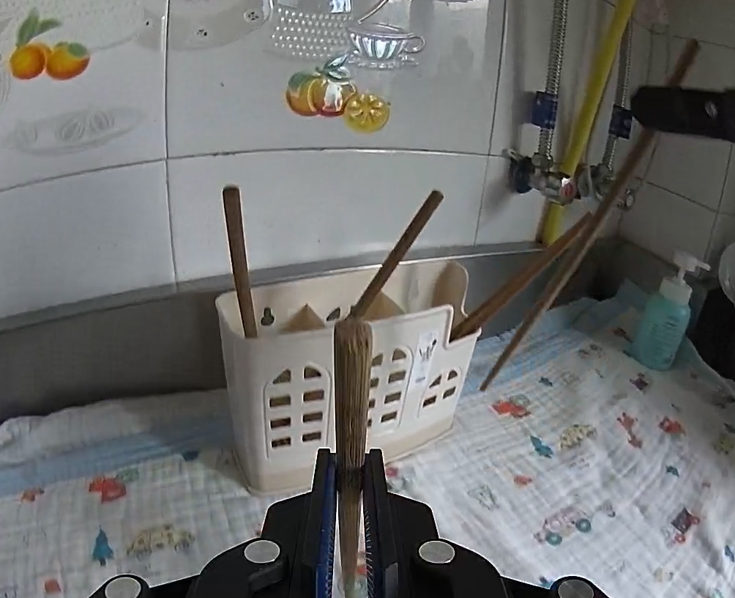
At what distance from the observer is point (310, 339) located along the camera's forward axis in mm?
260

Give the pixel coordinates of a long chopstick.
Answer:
(602, 212)

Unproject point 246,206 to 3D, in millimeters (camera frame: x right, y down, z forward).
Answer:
(-103, -81, 372)

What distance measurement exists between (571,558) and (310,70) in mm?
438

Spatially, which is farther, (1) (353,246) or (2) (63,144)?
(1) (353,246)

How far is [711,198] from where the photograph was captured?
1.649ft

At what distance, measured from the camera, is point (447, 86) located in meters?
0.412

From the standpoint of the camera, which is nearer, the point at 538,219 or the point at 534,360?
the point at 534,360

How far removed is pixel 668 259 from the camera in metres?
0.586

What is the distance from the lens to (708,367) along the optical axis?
0.478 metres

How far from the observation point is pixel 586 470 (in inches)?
13.85

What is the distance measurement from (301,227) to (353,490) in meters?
0.322

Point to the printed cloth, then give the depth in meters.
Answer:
(602, 461), 0.362 meters

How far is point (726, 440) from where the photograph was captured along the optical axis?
39.2cm

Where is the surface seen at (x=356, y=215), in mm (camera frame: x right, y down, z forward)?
(-10, -80, 429)

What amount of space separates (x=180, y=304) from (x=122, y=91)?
181 millimetres

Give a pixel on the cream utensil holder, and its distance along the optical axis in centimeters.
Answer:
(320, 355), 26.8 centimeters

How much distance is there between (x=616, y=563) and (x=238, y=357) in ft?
1.032

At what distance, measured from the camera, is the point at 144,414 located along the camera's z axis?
0.344 metres

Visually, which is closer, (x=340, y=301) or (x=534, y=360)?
(x=340, y=301)
